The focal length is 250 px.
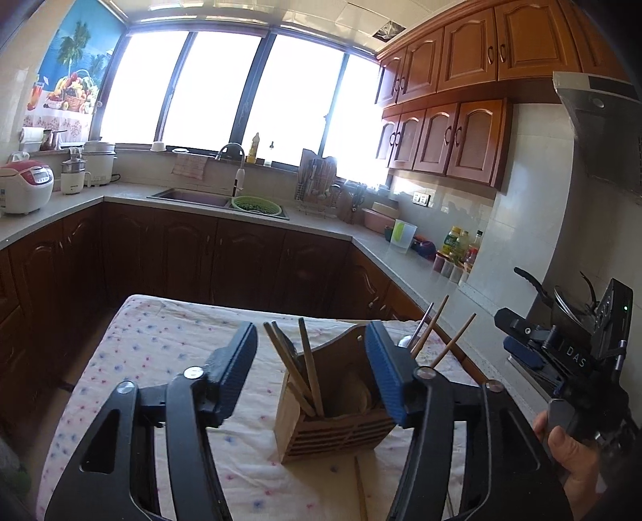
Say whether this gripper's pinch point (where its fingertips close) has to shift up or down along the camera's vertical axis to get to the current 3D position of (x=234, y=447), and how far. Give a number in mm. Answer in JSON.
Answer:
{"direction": "down", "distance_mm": 198}

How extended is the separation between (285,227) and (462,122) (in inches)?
41.79

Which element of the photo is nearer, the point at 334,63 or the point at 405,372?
the point at 405,372

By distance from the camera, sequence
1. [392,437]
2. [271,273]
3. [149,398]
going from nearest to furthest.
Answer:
[149,398]
[392,437]
[271,273]

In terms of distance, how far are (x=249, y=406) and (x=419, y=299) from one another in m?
0.63

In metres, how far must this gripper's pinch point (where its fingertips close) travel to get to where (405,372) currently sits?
0.06

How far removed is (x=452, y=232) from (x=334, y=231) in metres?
0.67

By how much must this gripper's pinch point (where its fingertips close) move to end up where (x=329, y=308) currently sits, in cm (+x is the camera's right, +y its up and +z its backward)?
(12.6, -24.3, -136.0)

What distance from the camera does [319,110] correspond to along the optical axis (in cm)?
170.5

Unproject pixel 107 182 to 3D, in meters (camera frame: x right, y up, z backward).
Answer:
(-1.371, 0.550, -1.202)

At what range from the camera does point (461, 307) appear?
0.74 meters

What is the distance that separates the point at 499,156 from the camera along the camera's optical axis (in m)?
0.69

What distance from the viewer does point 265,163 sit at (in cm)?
166.7

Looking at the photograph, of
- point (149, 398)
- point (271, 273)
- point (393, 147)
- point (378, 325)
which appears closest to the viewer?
point (149, 398)

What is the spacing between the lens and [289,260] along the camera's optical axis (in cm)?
133.2

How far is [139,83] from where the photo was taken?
1258mm

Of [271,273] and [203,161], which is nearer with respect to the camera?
[271,273]

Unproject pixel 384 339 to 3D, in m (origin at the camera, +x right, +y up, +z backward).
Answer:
(0.034, -0.034, -0.104)

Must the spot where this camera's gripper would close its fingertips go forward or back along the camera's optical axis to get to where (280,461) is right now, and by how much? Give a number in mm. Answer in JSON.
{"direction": "forward", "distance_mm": 105}

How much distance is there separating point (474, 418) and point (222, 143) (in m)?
2.02

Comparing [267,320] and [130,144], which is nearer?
[267,320]

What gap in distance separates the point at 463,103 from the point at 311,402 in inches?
53.56

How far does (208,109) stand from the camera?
5.044ft

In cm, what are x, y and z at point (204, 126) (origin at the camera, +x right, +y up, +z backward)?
(-81.1, 106.0, -158.3)

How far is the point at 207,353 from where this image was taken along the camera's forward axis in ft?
1.27

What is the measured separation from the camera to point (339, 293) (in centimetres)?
138.2

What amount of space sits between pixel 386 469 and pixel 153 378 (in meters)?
0.36
